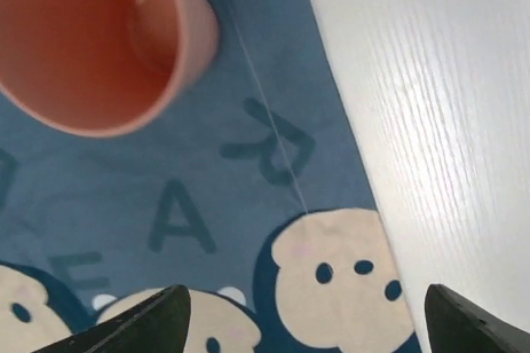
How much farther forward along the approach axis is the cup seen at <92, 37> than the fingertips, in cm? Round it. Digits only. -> 15
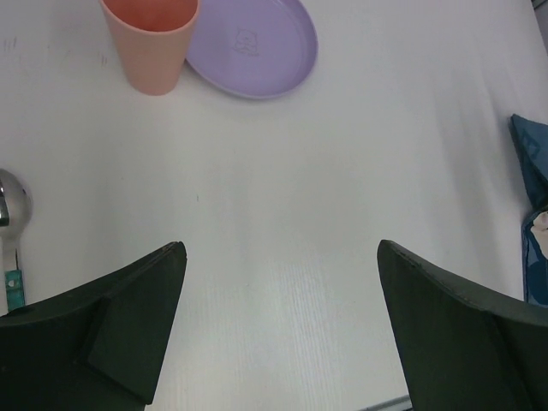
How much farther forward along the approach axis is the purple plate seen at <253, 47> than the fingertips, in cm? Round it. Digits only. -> 38
